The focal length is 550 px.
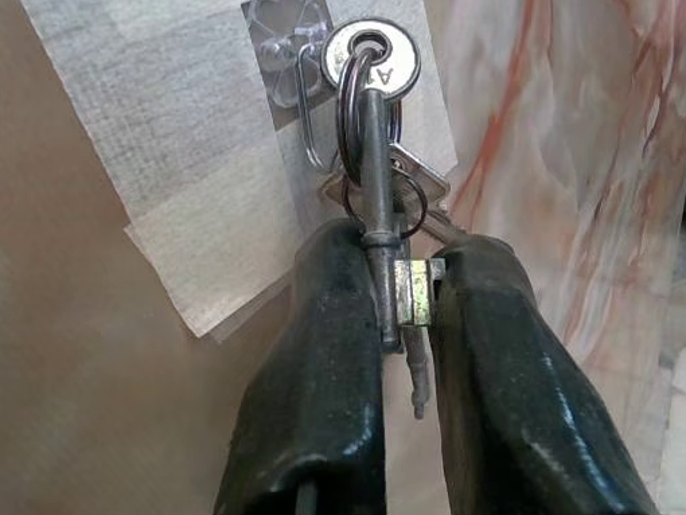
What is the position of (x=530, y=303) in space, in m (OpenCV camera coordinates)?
(0.026, 0.006, 0.075)

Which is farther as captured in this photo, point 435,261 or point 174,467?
point 174,467

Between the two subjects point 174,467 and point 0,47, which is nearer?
point 0,47

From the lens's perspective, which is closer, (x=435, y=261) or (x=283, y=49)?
(x=435, y=261)

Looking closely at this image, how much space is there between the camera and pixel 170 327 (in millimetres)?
114

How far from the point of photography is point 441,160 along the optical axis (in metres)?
0.180

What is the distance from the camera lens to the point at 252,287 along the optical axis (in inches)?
4.97

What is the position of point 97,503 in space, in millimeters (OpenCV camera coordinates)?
(-50, 50, 114)

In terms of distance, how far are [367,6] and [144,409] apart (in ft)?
0.346

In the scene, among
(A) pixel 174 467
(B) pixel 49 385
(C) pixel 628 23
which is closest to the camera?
(B) pixel 49 385

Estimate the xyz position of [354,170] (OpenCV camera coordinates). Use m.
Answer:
(0.002, -0.017, 0.109)

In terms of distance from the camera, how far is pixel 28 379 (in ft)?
0.317

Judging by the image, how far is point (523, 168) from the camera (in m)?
0.236

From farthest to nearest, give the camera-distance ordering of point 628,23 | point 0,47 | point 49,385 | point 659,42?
point 659,42, point 628,23, point 49,385, point 0,47

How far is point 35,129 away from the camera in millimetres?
86

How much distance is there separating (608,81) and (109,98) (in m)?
0.285

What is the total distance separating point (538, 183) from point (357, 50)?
16.5 cm

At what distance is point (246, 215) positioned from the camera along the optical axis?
0.119m

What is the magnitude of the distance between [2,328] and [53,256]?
0.014 metres

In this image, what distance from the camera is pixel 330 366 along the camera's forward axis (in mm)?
65

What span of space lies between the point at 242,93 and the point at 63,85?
1.36 inches

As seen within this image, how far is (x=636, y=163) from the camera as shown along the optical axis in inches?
15.23

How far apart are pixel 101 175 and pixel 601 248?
0.353 m
